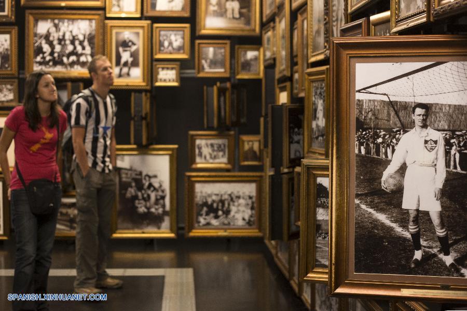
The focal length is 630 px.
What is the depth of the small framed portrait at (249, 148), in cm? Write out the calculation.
Edge pixels: (250, 135), (250, 165)
Real size ≈ 37.1 cm
Size in the image = 165 - 135 = 30 px
Depth = focal length * real size / size in the image = 630 * 37.1 / 30 = 779.1 cm
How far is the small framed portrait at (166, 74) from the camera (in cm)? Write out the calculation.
Edge pixels: (153, 74), (180, 74)
Real size ≈ 32.0 cm
Size in the image = 180 - 153 = 27 px
Depth = focal length * real size / size in the image = 630 * 32.0 / 27 = 746.7 cm
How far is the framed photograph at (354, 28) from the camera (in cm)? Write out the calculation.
Edge pixels: (340, 28), (369, 27)
Real size ≈ 14.7 cm
Size in the image = sqrt((369 - 340)^2 + (28 - 27)^2) = 29 px
Depth = focal length * real size / size in the image = 630 * 14.7 / 29 = 319.3 cm
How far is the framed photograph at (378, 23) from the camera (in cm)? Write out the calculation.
Edge pixels: (382, 12), (382, 36)
Real size ≈ 11.0 cm
Size in the image = 36 - 12 = 24 px
Depth = focal length * real size / size in the image = 630 * 11.0 / 24 = 288.8 cm
